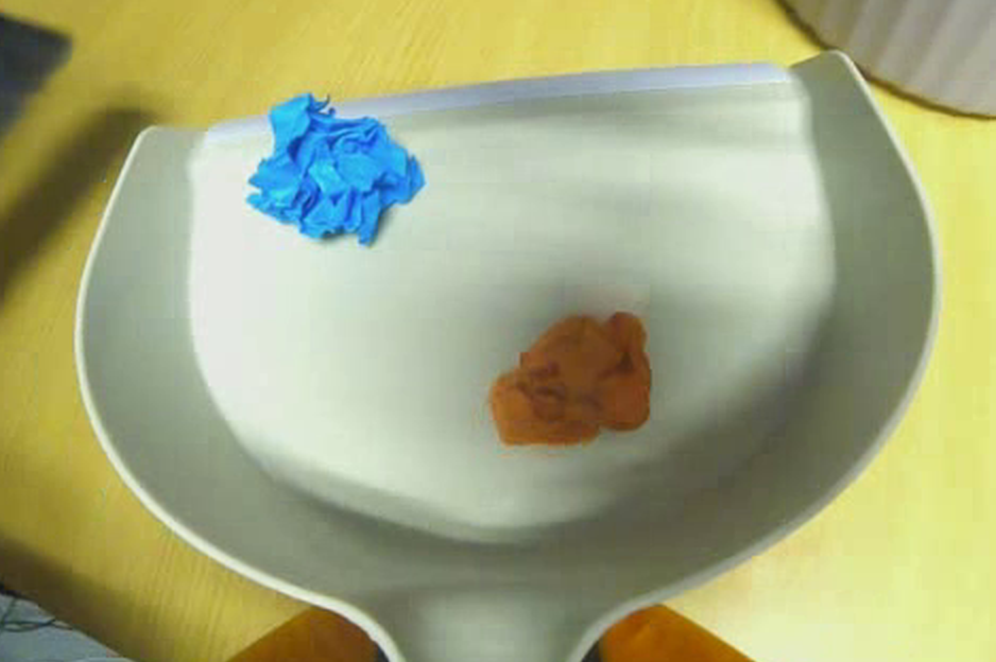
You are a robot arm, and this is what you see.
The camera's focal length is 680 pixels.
[request] In the camera's view, should the gripper head right or left to get from the blue wad seen at <334, 168> to the orange wad seen at <574, 378>?
[reply] right
[request] Which has fewer pixel columns between it and the image's right edge: the blue wad seen at <334, 168> or the orange wad seen at <574, 378>?
[reply] the orange wad
